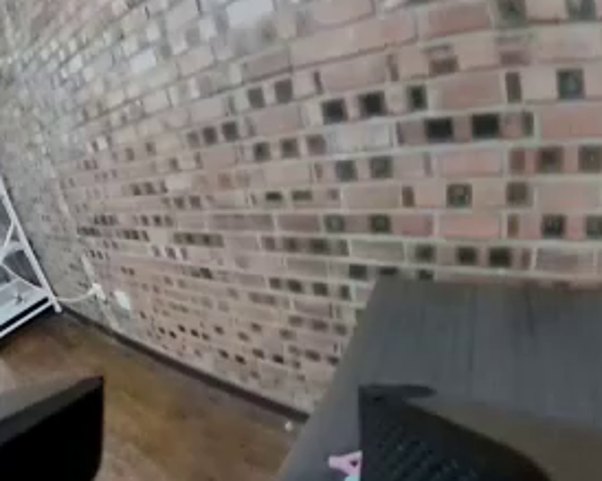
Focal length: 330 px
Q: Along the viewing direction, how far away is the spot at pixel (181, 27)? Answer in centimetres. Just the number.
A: 66.1
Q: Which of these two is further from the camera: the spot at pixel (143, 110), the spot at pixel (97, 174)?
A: spot at pixel (97, 174)
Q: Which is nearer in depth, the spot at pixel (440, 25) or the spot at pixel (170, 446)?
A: spot at pixel (440, 25)
